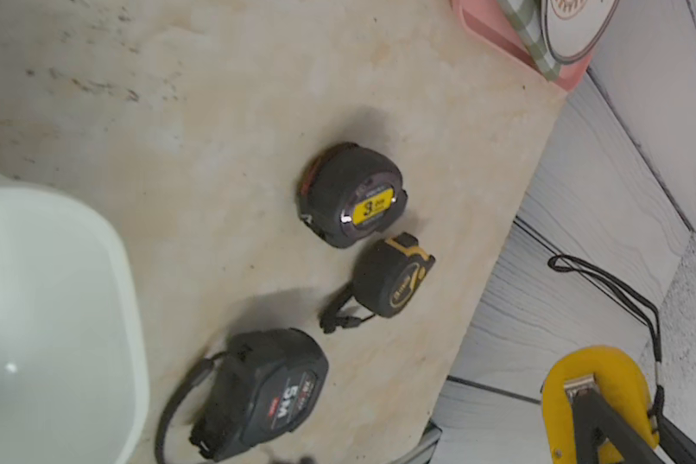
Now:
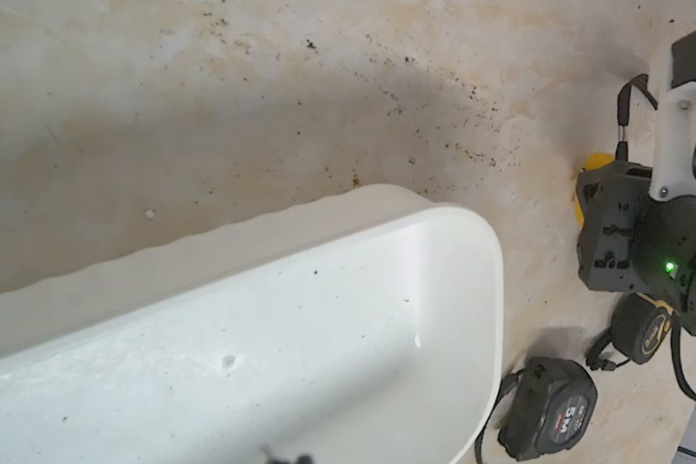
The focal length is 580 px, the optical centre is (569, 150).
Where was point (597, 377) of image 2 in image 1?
[333, 340]
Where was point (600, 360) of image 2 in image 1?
[340, 318]
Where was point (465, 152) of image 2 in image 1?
[72, 81]
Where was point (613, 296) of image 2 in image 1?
[356, 246]
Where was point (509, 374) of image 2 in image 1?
[200, 362]
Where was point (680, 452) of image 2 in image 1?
[450, 382]
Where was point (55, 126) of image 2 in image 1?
out of view
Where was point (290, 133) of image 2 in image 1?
out of view
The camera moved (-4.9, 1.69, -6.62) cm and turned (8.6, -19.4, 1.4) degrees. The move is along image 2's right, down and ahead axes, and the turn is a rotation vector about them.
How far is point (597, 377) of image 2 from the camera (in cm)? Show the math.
Match in image 1: (333, 340)
Lens distortion: small, but non-square pixels can throw off triangulation
Estimated depth ≈ 56.9 cm
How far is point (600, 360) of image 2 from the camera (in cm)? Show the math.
Match in image 1: (340, 318)
Lens distortion: small, but non-square pixels can throw off triangulation
Estimated depth ≈ 54.0 cm
